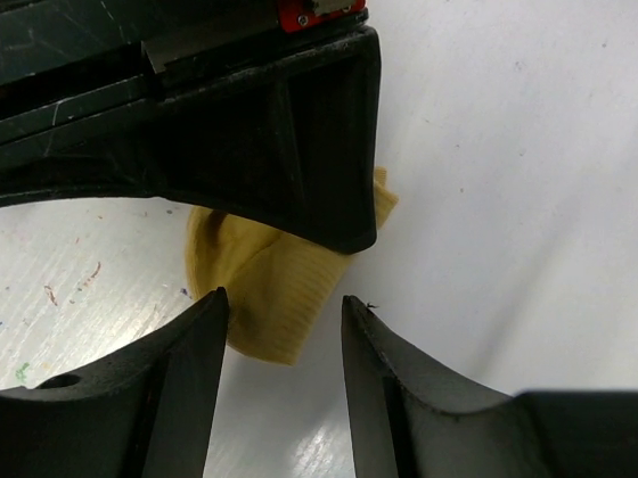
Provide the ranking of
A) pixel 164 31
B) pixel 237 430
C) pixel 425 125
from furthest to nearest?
pixel 425 125
pixel 237 430
pixel 164 31

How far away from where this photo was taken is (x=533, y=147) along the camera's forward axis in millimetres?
196

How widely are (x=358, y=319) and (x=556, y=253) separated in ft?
0.384

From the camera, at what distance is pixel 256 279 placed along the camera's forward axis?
161 millimetres

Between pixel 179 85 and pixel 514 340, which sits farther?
pixel 514 340

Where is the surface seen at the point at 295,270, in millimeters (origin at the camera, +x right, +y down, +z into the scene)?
(-8, 11, 160)

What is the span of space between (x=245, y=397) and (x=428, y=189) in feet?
0.369

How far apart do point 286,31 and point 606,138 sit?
16.9 cm

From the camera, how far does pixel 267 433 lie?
17.0 centimetres

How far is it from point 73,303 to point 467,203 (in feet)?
0.538

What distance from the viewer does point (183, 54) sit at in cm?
9.1

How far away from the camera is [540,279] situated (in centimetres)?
19.0

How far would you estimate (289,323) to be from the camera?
0.160m

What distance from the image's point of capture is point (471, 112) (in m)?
0.194

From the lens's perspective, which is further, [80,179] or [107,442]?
[80,179]

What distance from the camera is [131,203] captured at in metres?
0.174

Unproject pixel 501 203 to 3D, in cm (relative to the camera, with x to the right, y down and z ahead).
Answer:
(7.7, -1.5, 19.1)

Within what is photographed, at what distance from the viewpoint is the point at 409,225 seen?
18.6cm

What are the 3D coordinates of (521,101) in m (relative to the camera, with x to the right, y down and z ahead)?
(0.088, -0.060, 0.197)

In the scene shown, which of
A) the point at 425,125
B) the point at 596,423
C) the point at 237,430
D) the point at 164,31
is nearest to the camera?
the point at 596,423

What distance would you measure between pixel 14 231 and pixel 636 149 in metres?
0.263

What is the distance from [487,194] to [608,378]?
9.3 cm

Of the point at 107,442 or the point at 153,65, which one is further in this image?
the point at 153,65
